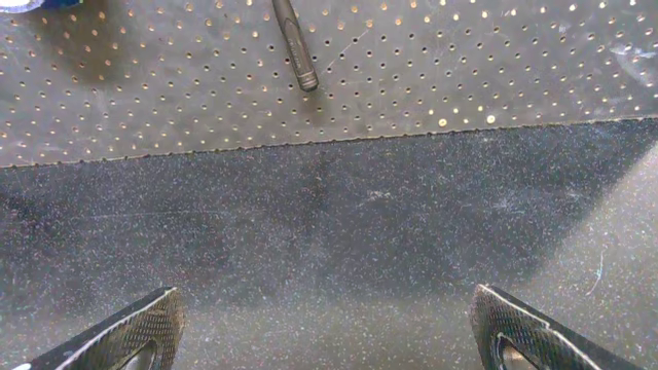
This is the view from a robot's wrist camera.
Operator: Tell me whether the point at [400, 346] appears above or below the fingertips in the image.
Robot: In the image, the point at [400, 346] is below the fingertips.
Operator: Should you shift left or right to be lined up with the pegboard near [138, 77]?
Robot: From what I can see, left.
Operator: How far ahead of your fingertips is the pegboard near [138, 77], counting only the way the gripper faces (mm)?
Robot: The pegboard near [138, 77]: 257 mm.
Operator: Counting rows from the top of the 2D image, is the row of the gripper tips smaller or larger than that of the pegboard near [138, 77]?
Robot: The row number is larger for the gripper tips.
